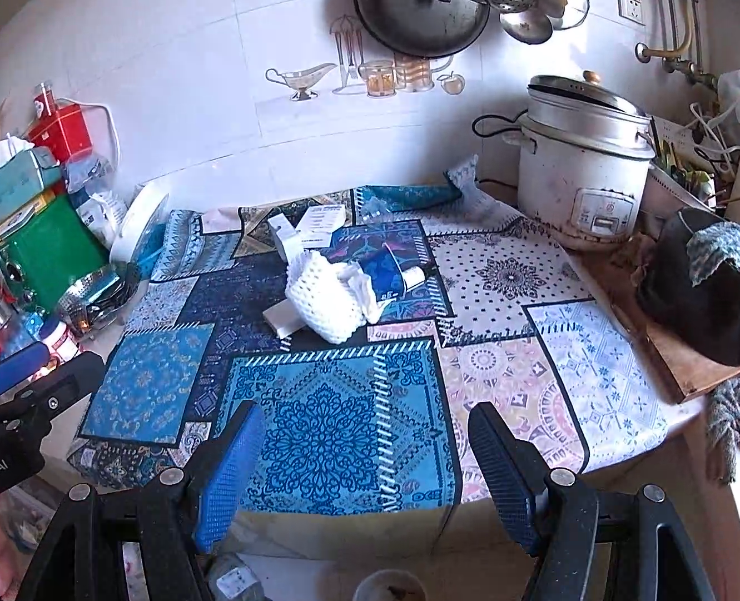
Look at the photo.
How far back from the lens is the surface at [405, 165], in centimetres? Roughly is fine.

62 cm.

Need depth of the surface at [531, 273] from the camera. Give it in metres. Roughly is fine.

0.46 m.

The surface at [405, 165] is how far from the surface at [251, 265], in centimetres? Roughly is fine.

34 cm.

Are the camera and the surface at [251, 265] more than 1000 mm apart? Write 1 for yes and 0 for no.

0

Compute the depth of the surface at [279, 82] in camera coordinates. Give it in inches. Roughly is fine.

20 in.

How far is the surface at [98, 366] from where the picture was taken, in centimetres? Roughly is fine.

12 cm.

